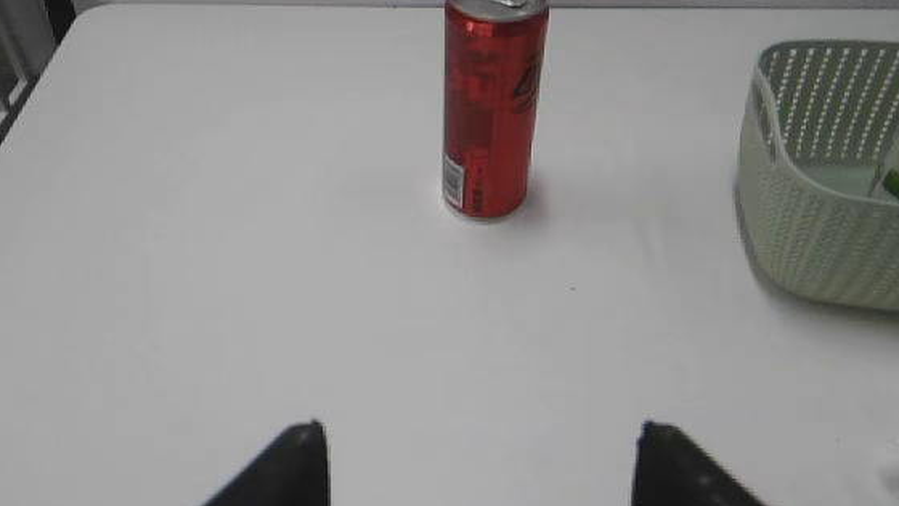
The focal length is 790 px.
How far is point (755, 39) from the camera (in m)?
0.667
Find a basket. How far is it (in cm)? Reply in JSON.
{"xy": [827, 102], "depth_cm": 50.1}
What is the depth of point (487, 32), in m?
0.405
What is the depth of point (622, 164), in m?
0.552
